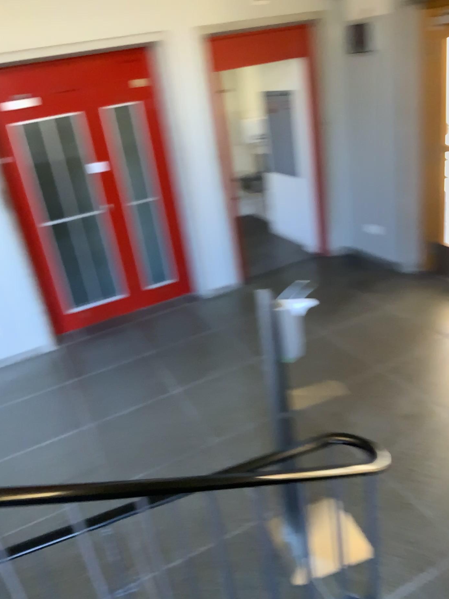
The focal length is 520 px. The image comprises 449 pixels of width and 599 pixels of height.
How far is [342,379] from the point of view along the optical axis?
3.69 m

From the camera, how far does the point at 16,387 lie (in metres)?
4.28

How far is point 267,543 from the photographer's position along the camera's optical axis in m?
2.58

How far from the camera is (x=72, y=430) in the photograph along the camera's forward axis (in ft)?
12.0

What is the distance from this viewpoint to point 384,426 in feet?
10.5

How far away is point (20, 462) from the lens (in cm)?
344

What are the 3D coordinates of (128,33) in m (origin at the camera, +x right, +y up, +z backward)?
(-0.79, 2.19, -4.28)

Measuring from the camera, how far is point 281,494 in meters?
2.71

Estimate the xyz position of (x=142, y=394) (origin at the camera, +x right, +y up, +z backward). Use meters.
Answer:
(-0.61, -0.71, -3.93)

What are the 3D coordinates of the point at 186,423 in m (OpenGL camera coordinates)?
(-0.25, -0.83, -3.54)

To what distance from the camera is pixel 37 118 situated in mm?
4411

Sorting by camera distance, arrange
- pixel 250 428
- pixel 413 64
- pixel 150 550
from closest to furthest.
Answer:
pixel 150 550 < pixel 250 428 < pixel 413 64

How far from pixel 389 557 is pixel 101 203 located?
3.66 metres

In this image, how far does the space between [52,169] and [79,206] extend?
389 millimetres

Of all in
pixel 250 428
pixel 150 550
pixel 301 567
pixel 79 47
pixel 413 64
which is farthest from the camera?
pixel 413 64

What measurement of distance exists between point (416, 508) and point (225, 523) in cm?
95

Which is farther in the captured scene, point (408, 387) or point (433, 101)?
point (433, 101)

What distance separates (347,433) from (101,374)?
210 cm

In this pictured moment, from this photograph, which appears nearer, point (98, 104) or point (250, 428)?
point (250, 428)

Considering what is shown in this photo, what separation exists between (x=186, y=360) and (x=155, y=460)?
3.75ft

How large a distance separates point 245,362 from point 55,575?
78.4 inches

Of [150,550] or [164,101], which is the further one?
[164,101]

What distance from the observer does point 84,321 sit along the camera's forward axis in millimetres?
4972
